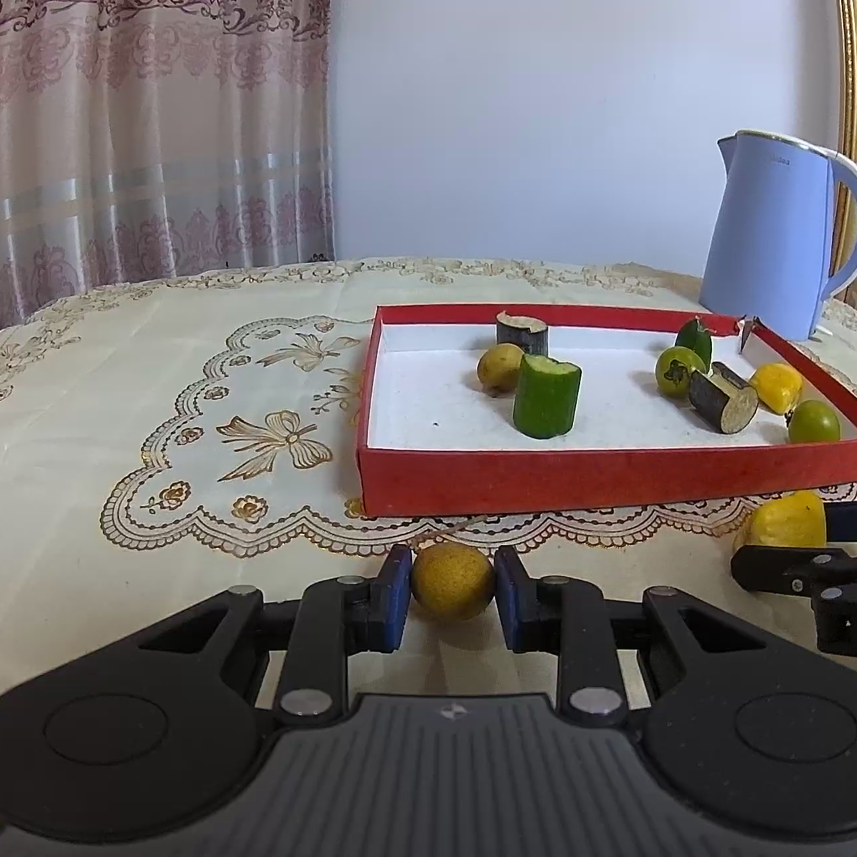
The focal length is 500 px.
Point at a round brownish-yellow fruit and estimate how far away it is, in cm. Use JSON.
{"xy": [453, 581], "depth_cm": 13.3}
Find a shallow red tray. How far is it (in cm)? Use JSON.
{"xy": [621, 478], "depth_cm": 20.0}
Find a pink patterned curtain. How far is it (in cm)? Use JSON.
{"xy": [127, 132], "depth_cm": 64.6}
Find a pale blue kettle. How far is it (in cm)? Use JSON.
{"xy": [770, 231], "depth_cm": 41.8}
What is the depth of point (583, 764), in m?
0.048
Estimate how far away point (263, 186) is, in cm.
103.8
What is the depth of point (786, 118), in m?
0.715
